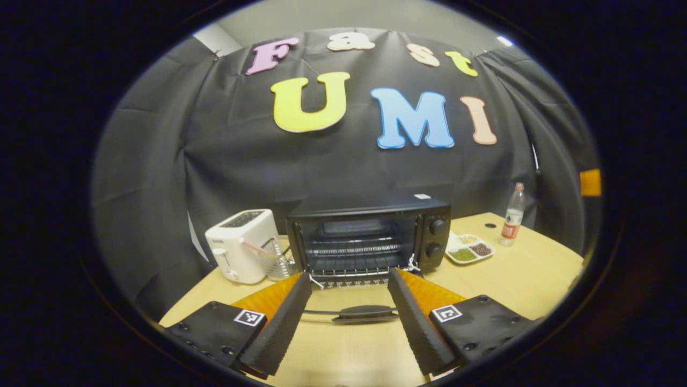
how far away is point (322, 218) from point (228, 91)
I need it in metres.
0.916 metres
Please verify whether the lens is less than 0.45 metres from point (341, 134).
No
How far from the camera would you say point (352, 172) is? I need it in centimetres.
66.2 centimetres
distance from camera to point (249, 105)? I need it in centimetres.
59.1 centimetres
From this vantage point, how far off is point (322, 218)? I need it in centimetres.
32.8 centimetres
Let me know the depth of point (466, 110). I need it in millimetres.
610 millimetres
